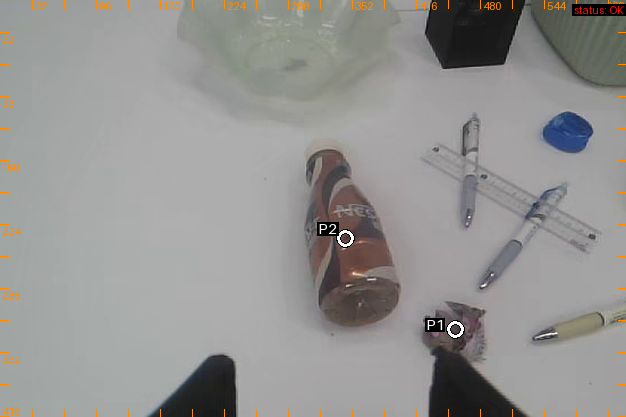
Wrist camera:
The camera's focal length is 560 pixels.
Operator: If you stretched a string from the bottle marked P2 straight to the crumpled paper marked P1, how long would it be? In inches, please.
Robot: 3.8in.
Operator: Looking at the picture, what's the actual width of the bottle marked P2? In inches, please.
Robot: 2.1in.
